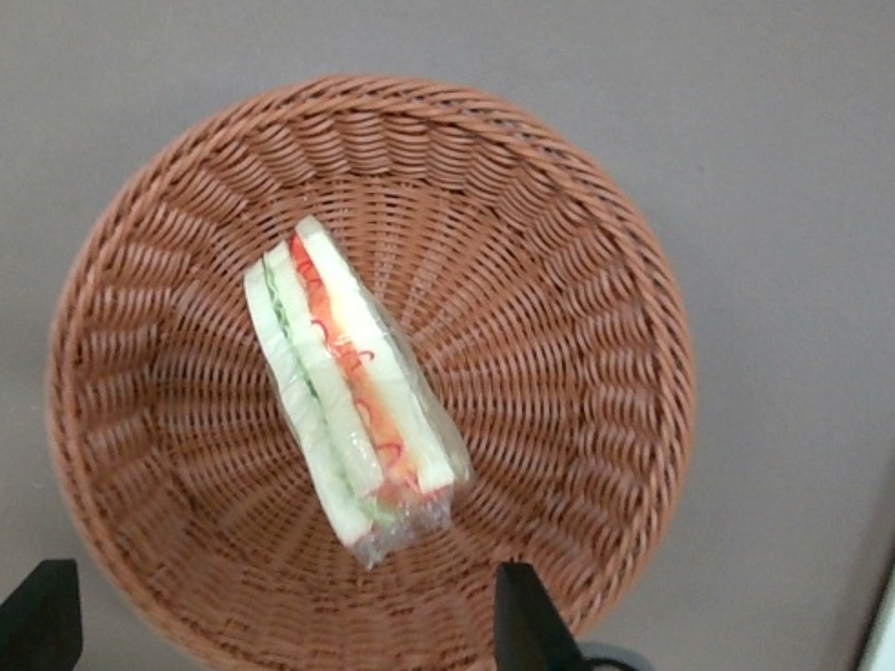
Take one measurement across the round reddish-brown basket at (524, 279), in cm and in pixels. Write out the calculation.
Actual size ≈ 29.2 cm
Edge pixels: (96, 553), (645, 224)
Size in pixels = sqrt((645 - 96)^2 + (553 - 224)^2) = 640 px
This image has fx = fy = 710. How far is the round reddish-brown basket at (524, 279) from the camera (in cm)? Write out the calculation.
Distance from the camera = focal length * actual size / size in pixels = 710 * 29.2 / 640 = 32.4 cm
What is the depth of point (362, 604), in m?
0.371
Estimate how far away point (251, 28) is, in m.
0.352
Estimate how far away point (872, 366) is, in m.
0.365
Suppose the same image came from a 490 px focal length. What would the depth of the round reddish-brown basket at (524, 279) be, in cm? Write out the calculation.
Distance from the camera = focal length * actual size / size in pixels = 490 * 29.2 / 640 = 22.4 cm
